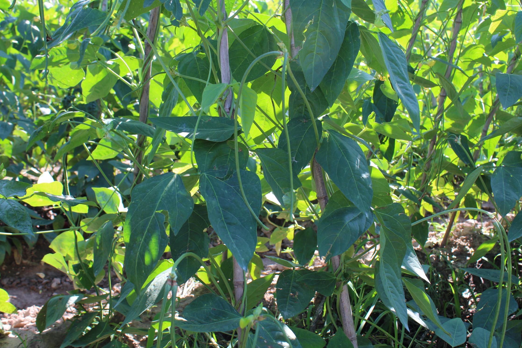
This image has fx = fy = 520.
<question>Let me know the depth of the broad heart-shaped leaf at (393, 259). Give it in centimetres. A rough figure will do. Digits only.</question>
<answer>61</answer>
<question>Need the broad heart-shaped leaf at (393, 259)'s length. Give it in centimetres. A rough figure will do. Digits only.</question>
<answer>15</answer>
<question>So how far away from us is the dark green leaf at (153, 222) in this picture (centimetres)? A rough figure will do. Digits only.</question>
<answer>54</answer>
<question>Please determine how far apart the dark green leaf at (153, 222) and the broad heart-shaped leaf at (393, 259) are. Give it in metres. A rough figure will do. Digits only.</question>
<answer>0.28</answer>
